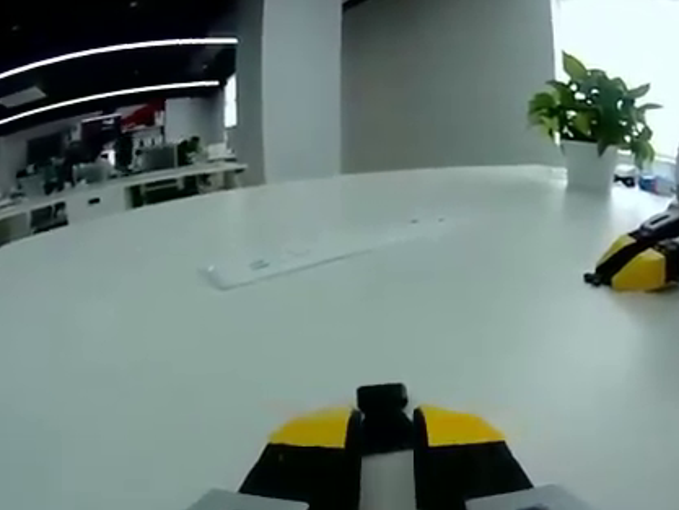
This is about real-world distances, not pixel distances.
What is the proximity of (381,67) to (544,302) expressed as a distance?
3.27 metres

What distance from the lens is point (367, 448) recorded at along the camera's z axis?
98 millimetres

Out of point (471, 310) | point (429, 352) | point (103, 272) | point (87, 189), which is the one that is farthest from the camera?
point (87, 189)

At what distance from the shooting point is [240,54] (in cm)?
253.1

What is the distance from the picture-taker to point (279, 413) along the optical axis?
4.87 inches

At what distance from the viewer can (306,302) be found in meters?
0.22

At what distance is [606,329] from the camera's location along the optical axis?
15.0 cm

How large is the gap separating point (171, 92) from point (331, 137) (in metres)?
3.60

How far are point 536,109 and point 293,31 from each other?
2.29 m

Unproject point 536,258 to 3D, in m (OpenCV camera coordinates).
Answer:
(0.173, 0.004, 0.267)

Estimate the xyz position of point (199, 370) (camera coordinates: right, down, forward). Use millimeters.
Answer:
(-69, 56, 151)

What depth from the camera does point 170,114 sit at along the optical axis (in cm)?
465.1

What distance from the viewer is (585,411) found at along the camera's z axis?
100 mm

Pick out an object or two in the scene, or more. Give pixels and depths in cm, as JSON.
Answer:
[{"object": "potted plant", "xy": [593, 121], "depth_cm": 57.4}, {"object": "white table", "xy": [134, 362], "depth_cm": 15.2}, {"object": "long flat strip", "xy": [321, 255], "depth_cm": 30.0}]

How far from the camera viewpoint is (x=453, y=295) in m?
0.21

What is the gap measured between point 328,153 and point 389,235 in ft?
8.50

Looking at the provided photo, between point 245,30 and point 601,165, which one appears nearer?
point 601,165

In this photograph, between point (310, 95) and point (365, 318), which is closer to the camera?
point (365, 318)
